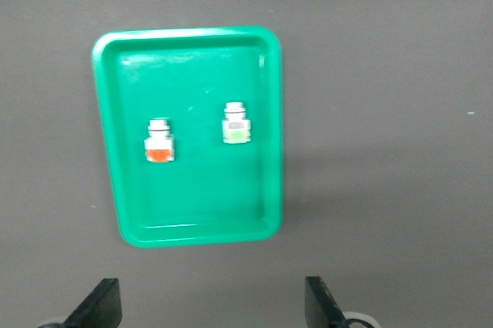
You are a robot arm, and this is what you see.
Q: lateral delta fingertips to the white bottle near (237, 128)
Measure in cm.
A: 1.5cm right
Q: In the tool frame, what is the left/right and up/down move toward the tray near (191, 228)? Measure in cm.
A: 6.2cm left, 5.6cm down
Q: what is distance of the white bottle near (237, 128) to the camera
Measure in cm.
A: 47.7cm
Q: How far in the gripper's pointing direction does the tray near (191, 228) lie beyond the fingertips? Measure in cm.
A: 37.3cm
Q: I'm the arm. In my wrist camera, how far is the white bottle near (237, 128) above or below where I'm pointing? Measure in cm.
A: 11.0cm up
